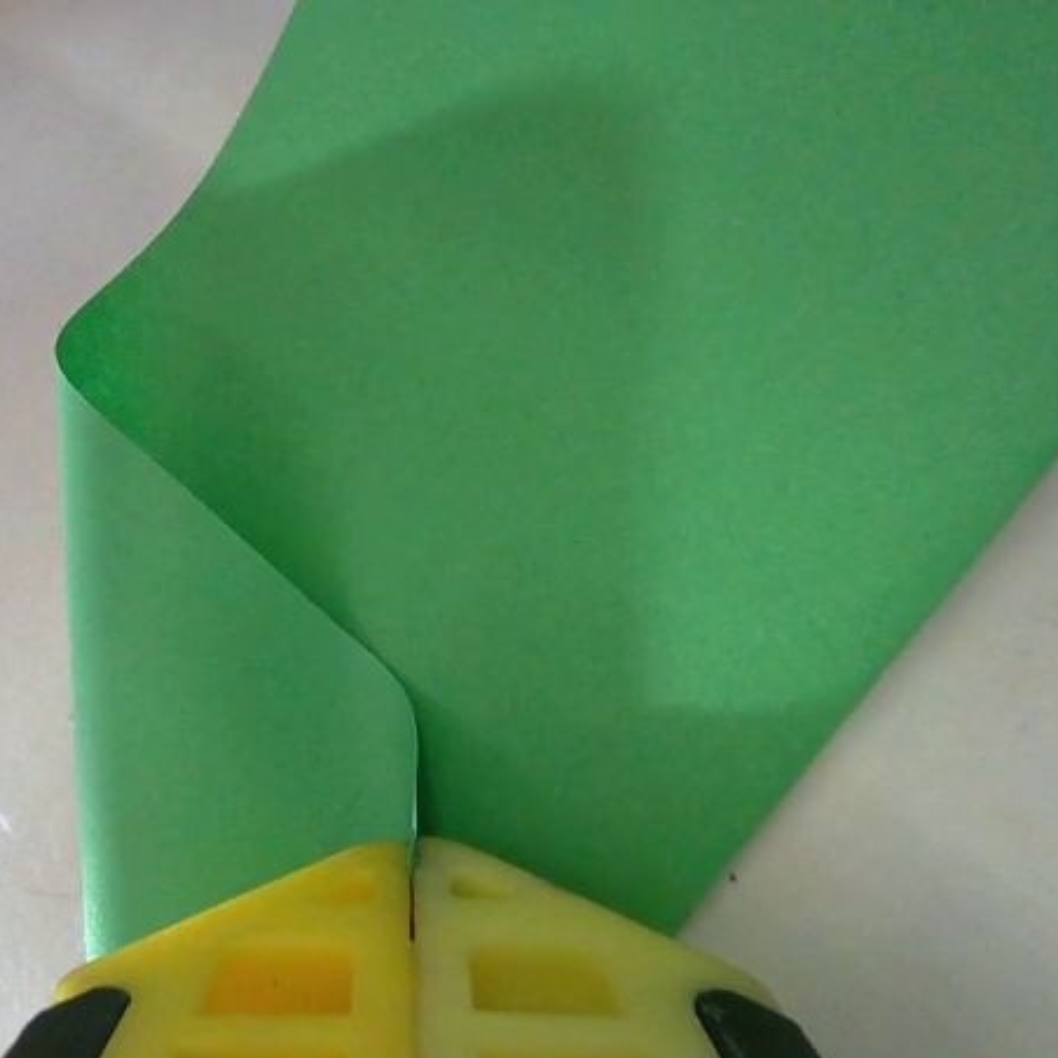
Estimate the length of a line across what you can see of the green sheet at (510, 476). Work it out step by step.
Physical size ≈ 11.0 cm
Edge pixels: (69, 476), (1038, 476)
Size in pixels = 1038 - 69 = 969 px
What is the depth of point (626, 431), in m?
0.090
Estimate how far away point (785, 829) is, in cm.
8.0
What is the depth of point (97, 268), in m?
0.128
